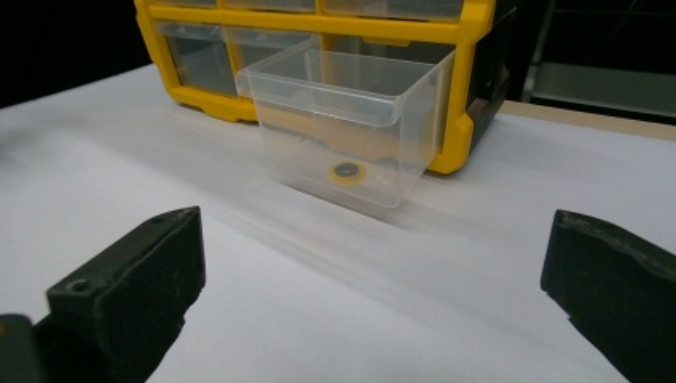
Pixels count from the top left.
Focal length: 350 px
- At what distance from the camera does the point at 480,101 appear?
1: 105 cm
2: 29 cm
3: 56 cm
- 2: 29 cm
- I'd like the distance from the camera to the point at 640,102.
1: 140 cm
2: 99 cm
- 1: 140 cm
- Please verify whether the lens is less than 60 cm from the point at 632,93.
1: Yes
2: No
- 2: No
